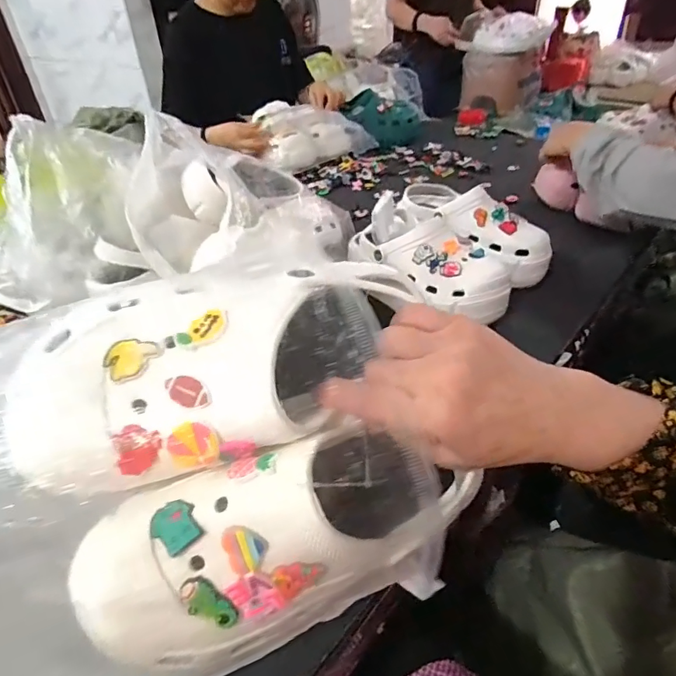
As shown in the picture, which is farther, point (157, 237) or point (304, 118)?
point (304, 118)

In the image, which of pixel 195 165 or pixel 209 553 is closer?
pixel 209 553

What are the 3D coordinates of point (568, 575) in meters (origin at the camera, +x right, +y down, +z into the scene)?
(0.382, 0.393, 0.741)

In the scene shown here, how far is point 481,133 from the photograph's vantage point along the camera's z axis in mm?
1483

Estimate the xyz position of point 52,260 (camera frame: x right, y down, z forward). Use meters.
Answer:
(-0.344, -0.093, 0.575)

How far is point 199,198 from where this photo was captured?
66.1 cm

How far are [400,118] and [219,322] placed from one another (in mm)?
1403

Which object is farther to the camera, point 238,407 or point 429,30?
point 429,30

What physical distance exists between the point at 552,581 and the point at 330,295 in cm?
75.9

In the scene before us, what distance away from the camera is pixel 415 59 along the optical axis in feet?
7.868

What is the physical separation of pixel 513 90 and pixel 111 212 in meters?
2.224

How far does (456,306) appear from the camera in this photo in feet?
1.933

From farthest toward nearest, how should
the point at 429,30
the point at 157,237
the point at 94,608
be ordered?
the point at 429,30 → the point at 157,237 → the point at 94,608

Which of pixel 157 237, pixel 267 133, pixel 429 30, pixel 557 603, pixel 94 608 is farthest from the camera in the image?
pixel 429 30

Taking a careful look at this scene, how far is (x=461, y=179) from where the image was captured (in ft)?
3.897

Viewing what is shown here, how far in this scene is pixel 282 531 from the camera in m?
0.227

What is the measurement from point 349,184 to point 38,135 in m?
0.653

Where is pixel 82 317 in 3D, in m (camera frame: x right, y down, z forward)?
(-0.134, -0.010, 0.248)

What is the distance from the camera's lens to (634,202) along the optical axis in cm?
70.1

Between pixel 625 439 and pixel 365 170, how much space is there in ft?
3.467

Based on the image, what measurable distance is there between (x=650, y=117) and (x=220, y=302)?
6.773 feet

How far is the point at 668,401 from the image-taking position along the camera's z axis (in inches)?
10.02

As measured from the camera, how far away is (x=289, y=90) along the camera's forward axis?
1.652m
